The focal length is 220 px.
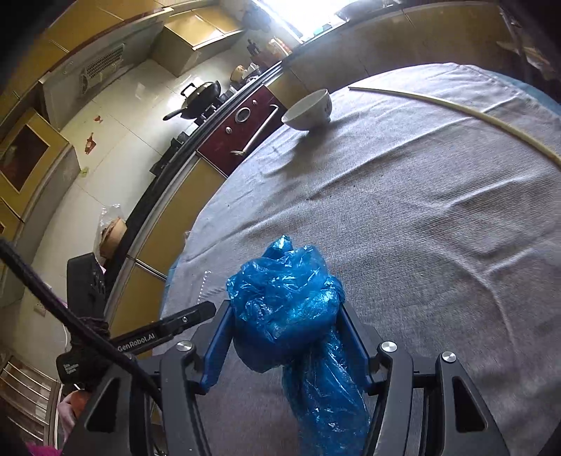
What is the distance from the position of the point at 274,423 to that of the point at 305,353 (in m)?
0.108

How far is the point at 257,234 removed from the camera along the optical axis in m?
0.320

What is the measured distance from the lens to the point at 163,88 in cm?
102.2

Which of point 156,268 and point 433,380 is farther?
point 156,268

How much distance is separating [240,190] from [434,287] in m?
0.450

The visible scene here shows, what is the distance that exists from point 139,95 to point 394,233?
1622 mm

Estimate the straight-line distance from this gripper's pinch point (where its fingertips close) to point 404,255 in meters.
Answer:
0.104

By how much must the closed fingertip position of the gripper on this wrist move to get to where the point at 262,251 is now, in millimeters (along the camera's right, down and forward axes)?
(-30, -31, 162)

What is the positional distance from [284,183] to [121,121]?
1291mm

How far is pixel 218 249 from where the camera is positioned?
1.288ft

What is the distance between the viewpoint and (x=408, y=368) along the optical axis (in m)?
0.061

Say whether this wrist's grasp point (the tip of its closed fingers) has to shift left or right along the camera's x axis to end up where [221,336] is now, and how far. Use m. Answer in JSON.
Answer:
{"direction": "left", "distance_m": 0.030}

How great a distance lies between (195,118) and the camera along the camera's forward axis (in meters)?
1.012

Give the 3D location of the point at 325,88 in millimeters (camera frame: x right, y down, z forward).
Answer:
(275, -1046, 1119)

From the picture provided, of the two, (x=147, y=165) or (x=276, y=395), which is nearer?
(x=276, y=395)

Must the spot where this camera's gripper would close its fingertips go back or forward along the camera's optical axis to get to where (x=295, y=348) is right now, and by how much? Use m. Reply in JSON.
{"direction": "back", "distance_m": 0.033}

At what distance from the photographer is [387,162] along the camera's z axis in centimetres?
21.7

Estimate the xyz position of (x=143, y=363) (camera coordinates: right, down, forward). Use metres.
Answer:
(-0.059, 0.049, 0.067)

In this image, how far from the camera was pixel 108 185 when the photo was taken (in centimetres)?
86.3

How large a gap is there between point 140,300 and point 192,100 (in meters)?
1.019

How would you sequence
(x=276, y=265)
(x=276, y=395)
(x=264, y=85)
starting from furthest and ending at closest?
(x=264, y=85)
(x=276, y=395)
(x=276, y=265)

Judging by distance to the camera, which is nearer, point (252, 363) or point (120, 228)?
point (252, 363)

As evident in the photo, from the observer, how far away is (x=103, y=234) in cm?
69.8

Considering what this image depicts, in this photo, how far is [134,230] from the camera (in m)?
0.536

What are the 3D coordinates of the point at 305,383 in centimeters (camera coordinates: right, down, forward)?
(1.1, 7.0, 9.5)

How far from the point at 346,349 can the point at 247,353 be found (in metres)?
0.051

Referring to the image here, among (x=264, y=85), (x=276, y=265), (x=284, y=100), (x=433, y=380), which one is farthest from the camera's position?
(x=284, y=100)
